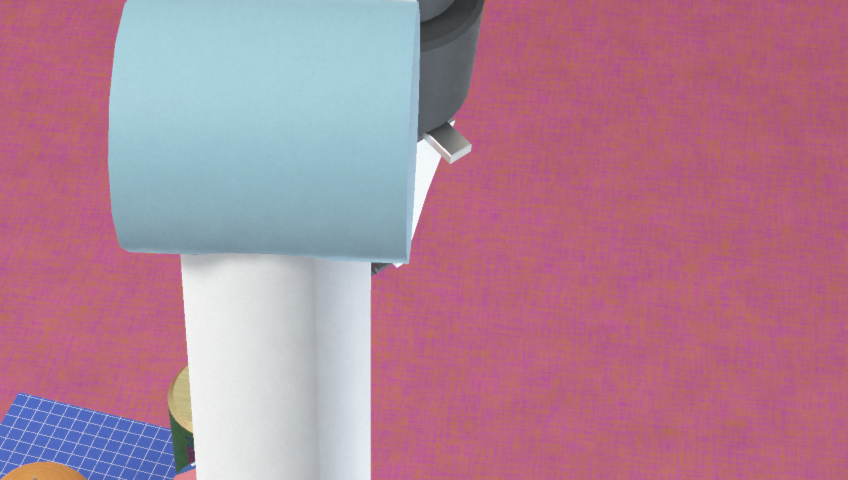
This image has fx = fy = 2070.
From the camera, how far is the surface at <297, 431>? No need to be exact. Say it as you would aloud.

Sixty-two centimetres

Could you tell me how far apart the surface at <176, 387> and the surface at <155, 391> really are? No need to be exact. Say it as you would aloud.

One hundred four centimetres

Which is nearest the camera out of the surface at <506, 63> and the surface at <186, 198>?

The surface at <186, 198>

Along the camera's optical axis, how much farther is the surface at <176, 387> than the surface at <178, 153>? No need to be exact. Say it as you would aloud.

Seventy-seven centimetres

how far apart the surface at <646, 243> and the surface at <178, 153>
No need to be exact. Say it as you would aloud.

Two hundred centimetres

